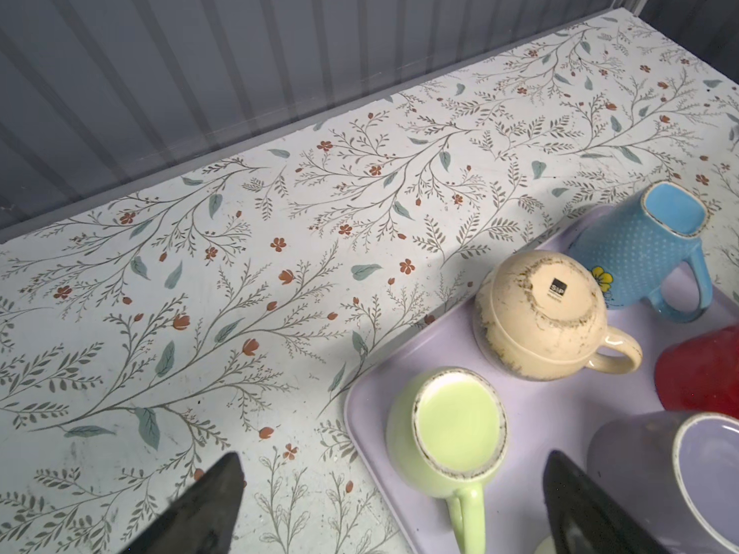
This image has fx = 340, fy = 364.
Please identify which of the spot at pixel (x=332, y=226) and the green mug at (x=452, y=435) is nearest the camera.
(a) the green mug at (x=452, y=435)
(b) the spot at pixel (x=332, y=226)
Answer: a
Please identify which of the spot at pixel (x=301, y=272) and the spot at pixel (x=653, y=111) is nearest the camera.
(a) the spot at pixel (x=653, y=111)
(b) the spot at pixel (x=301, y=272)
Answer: b
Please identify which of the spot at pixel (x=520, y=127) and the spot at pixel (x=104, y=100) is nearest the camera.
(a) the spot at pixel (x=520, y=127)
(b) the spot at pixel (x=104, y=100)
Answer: b
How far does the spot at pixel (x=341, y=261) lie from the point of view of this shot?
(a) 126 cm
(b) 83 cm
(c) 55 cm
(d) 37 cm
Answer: d
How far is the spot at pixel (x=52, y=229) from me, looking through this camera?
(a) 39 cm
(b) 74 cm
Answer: a
